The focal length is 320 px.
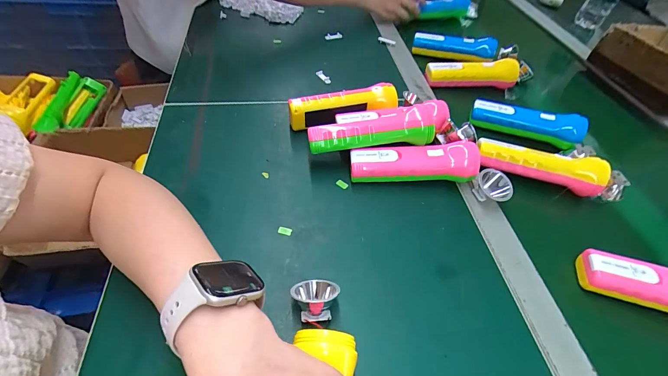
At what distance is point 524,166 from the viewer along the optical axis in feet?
1.31

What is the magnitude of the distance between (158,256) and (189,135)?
254 millimetres

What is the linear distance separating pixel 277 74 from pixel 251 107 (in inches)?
9.87

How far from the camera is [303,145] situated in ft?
1.44

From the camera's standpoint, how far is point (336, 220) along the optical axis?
0.37 meters

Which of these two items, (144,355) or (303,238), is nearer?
(144,355)

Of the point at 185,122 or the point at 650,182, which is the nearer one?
the point at 185,122

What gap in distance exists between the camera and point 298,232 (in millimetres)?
353

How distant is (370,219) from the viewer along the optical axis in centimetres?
37.3

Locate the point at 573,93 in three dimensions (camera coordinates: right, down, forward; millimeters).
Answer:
(511, -202, 678)

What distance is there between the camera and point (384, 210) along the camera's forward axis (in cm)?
38.0

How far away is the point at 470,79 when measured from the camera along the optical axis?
51.0 centimetres

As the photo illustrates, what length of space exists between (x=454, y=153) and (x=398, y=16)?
348 millimetres

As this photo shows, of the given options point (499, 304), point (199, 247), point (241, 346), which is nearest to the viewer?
point (241, 346)

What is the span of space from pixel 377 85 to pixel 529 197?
256 millimetres

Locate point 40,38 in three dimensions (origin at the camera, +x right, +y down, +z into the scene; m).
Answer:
(-0.957, -0.488, 1.039)

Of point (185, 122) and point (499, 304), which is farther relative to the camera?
point (185, 122)

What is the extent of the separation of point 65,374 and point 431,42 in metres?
0.61

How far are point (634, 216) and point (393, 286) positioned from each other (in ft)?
2.11

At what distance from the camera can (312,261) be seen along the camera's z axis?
0.33m

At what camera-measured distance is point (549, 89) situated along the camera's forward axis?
85.4 centimetres

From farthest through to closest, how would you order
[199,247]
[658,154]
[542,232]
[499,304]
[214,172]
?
[658,154] → [542,232] → [214,172] → [499,304] → [199,247]

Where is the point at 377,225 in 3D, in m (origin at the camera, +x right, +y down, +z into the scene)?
(0.051, 0.043, 0.370)
